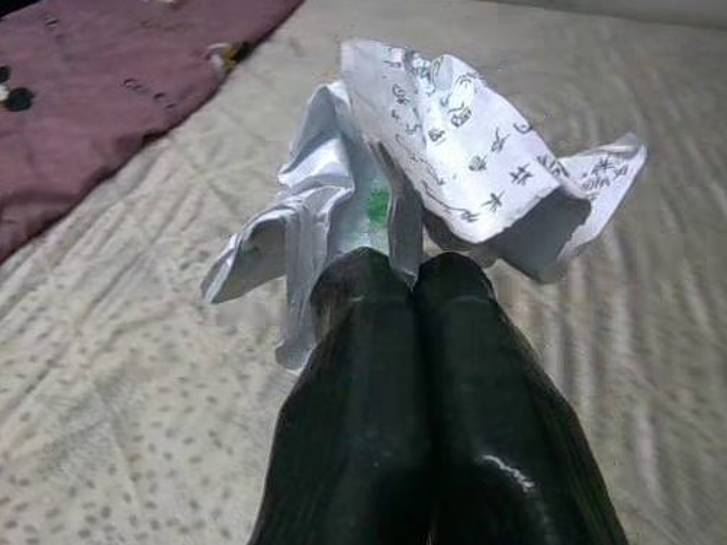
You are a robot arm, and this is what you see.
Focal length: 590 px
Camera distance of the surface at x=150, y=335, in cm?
It's about 52 cm away.
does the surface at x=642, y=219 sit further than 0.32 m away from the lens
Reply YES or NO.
YES
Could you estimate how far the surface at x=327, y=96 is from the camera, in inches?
5 in from the camera.
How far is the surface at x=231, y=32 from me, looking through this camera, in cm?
I'd say 97 cm.
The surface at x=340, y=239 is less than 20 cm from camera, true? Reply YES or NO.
YES
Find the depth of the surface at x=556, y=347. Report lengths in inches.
21 in.
